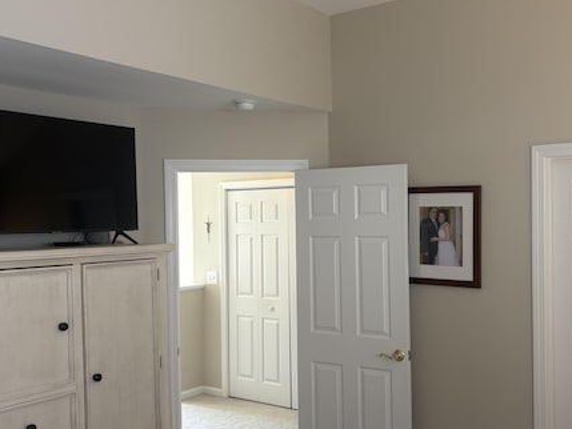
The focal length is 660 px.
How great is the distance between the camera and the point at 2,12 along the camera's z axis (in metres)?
2.37

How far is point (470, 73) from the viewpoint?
3561 millimetres

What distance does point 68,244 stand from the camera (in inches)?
133

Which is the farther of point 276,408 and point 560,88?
point 276,408

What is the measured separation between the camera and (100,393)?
10.2 feet

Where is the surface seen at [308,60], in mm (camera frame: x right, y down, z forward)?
(136, -914, 3947)

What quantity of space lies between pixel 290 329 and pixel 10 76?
348cm

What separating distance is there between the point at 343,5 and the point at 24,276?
92.0 inches

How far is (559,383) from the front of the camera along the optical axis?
3299 mm

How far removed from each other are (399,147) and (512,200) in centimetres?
75

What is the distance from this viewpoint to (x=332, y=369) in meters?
3.97

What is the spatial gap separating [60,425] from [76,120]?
1537 mm

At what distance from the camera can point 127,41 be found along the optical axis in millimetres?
2808

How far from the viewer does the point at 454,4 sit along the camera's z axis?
3607 mm

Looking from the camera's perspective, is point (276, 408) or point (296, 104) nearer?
point (296, 104)

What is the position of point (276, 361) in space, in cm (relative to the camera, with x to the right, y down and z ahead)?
(-8, 133, 597)

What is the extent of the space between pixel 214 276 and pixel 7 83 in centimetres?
347

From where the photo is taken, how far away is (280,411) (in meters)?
5.84

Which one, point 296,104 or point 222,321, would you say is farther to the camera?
point 222,321

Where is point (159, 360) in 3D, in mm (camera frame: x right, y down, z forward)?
(-643, 744, 3410)

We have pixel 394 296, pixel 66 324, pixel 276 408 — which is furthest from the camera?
pixel 276 408

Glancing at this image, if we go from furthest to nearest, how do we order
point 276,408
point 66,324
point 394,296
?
point 276,408, point 394,296, point 66,324

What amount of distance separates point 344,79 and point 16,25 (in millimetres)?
2123
